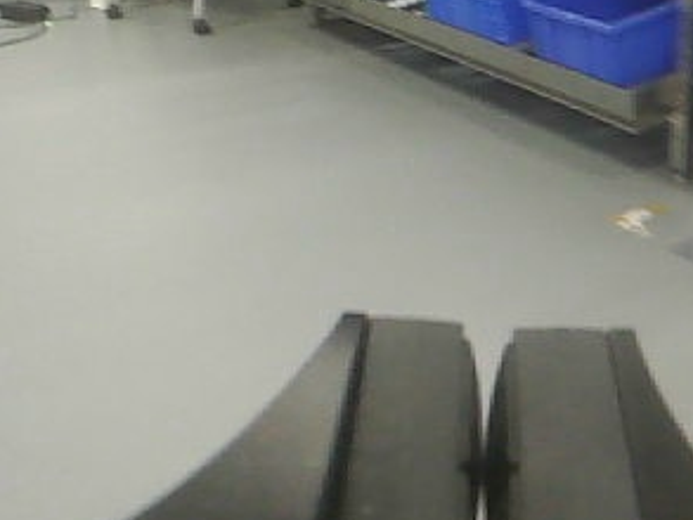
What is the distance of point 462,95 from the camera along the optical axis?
10.100 ft

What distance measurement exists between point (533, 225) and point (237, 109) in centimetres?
106.9

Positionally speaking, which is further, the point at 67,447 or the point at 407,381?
the point at 67,447

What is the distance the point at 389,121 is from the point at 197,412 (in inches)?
49.31

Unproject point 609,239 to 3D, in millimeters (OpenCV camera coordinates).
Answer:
(511, -37, 2270)

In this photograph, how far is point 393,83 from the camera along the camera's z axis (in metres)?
3.21

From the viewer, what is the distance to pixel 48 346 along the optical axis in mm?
2097

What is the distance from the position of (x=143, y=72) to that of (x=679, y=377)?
2123 mm

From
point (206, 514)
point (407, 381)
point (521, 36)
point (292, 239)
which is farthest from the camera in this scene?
point (521, 36)

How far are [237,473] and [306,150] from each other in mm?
2738

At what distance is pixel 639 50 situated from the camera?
244.7cm

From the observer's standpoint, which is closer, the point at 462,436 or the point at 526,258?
the point at 462,436

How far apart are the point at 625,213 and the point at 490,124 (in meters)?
0.61

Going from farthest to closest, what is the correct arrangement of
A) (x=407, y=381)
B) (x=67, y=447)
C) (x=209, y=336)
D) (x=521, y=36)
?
1. (x=521, y=36)
2. (x=209, y=336)
3. (x=67, y=447)
4. (x=407, y=381)

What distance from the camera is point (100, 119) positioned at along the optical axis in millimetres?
3133

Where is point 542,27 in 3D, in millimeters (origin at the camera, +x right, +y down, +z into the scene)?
(446, -530, 2624)

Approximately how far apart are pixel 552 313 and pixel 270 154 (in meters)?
0.99

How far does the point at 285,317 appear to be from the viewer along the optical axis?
2.11 metres

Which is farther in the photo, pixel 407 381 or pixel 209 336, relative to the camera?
pixel 209 336

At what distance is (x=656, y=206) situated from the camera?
2.38 m

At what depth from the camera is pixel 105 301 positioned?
2.22 meters

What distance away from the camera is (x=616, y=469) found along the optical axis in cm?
9.1

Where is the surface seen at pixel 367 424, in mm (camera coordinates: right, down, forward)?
(2, 14, 100)
